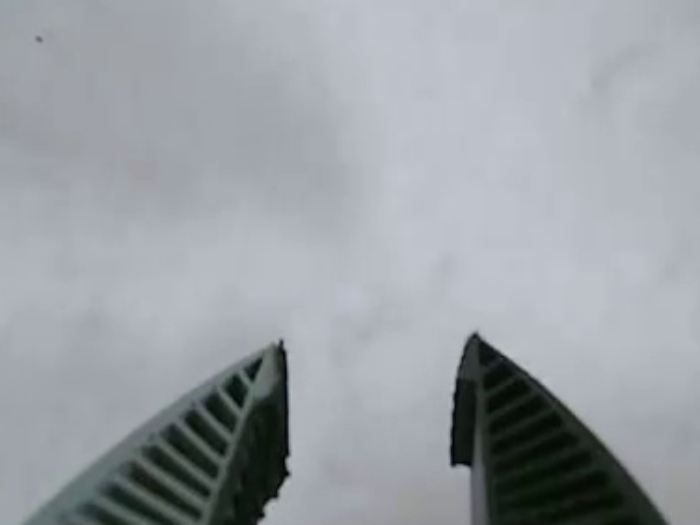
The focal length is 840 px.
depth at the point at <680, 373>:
6.5 inches
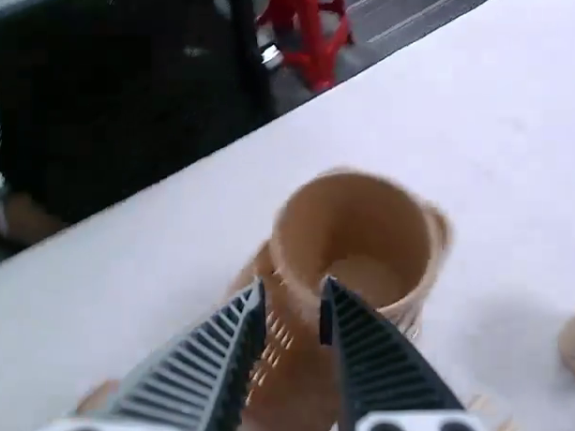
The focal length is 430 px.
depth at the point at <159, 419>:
3.3 inches
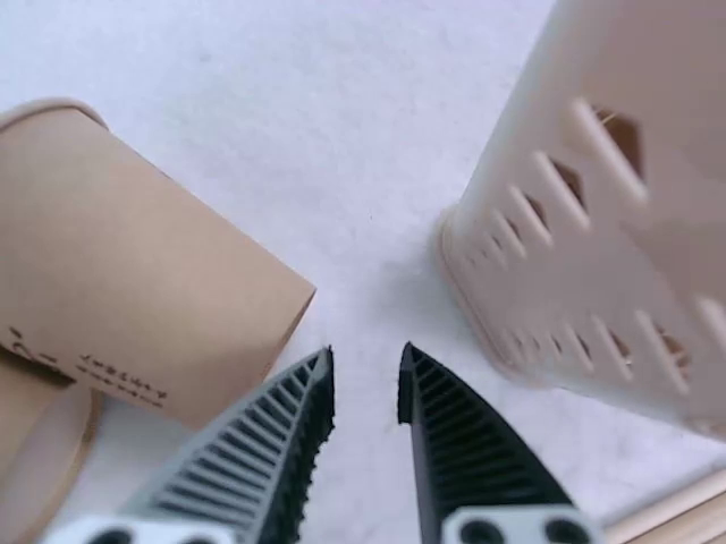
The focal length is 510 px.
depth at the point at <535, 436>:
6.8 inches
